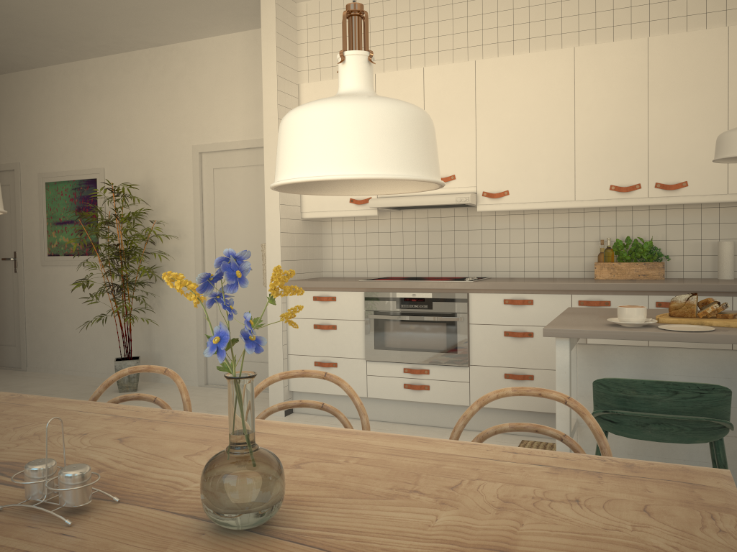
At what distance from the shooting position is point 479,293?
386 centimetres

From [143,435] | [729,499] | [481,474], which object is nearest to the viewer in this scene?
[729,499]

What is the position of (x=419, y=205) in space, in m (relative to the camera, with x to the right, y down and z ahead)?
(0.33, -0.42, 4.09)

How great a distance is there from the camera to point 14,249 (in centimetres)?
628

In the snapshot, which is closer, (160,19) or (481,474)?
(481,474)

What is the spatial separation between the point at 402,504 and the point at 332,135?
1.84 feet

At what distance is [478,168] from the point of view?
13.3ft

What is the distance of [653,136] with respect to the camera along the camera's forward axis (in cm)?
365

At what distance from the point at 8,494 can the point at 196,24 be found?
181 inches

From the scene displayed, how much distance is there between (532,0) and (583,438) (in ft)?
8.85

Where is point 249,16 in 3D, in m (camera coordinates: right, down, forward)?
(-0.89, -1.91, 4.77)

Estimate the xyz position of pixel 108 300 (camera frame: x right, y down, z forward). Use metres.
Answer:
(-2.36, 0.27, 5.78)

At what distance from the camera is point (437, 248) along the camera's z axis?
14.9 feet

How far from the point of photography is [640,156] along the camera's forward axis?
12.1ft

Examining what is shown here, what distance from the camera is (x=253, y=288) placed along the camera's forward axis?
5.20 m

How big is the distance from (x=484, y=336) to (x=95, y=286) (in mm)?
3770

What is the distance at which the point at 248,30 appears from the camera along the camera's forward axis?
508cm

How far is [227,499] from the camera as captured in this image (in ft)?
2.77

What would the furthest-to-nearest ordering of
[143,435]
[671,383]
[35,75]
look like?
[35,75]
[671,383]
[143,435]

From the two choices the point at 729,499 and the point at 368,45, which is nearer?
the point at 368,45

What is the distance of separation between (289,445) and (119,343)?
4.96 meters

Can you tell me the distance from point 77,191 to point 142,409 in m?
4.92

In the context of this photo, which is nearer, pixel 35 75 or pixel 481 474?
pixel 481 474
